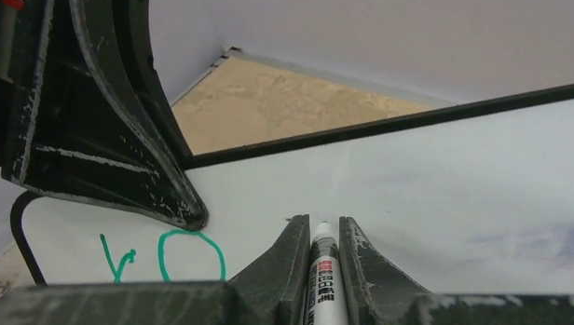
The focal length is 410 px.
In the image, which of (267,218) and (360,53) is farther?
(360,53)

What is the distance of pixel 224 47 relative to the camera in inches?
34.41

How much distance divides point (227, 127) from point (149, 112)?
472 millimetres

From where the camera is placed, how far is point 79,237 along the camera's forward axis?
23.3cm

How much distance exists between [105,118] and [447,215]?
0.521 feet

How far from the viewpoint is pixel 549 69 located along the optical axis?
43.5 cm

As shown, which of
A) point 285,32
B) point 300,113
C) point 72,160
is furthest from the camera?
point 285,32

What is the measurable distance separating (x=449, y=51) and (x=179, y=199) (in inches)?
17.43

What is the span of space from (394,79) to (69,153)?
1.686 feet

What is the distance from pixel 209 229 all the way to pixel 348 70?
0.51 meters

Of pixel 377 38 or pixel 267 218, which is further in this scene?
pixel 377 38

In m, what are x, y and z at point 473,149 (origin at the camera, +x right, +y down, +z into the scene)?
(0.084, -0.006, 0.173)

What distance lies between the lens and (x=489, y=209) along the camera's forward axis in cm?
17.9

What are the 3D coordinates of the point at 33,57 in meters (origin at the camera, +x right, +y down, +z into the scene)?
(-0.093, -0.039, 0.159)

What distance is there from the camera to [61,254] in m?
0.24

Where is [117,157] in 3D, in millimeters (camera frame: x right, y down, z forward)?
(-75, -2, 190)

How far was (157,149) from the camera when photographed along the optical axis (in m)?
0.19

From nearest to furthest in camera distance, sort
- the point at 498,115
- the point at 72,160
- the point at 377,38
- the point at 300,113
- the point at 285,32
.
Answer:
the point at 498,115
the point at 72,160
the point at 377,38
the point at 300,113
the point at 285,32

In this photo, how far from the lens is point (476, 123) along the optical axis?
0.559ft

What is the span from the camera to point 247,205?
0.20 m

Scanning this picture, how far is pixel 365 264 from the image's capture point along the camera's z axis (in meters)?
0.09

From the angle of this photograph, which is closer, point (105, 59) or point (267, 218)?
point (105, 59)

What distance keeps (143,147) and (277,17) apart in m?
0.56
